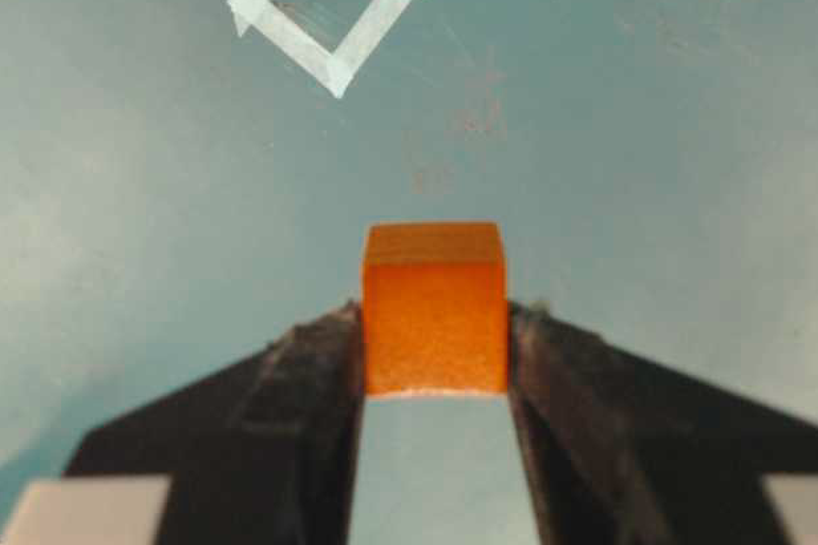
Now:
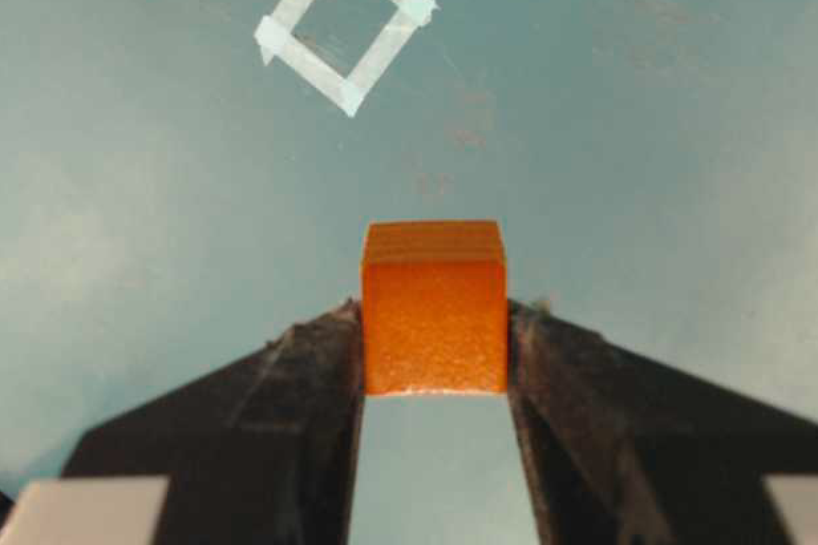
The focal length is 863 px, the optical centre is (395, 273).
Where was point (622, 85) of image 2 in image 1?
[653, 66]
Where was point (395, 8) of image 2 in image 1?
out of view
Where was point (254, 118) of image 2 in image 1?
[227, 99]
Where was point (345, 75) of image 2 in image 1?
[332, 49]
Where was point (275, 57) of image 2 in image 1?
[251, 28]
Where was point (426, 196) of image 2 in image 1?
[424, 190]
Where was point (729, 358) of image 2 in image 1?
[766, 379]
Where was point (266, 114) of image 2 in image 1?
[241, 94]
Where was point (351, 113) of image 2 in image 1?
[338, 94]
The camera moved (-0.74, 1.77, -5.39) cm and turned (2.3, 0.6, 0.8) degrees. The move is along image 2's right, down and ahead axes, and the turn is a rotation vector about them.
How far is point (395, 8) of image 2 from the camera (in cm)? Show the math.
Same point in image 1: out of view, so can't triangulate
Depth by eye ≈ 40.4 cm
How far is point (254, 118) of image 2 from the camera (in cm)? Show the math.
Same point in image 1: (227, 99)
Lens distortion: small
Without the rotation = (227, 99) rotated by (-2.3, -0.6, -0.8) degrees = (217, 137)
Disparity in x = 217 - 254 = -37 px
Pixels from centre = 217 - 395 = -178 px
Depth = (focal length · move right - pixels from centre · move ahead) / disparity = (863 · (-0.74) - (-178) · (-5.39)) / (-37) = (-638.62 - 959.42) / (-37) = -1598.04 / (-37) = 43.2 cm
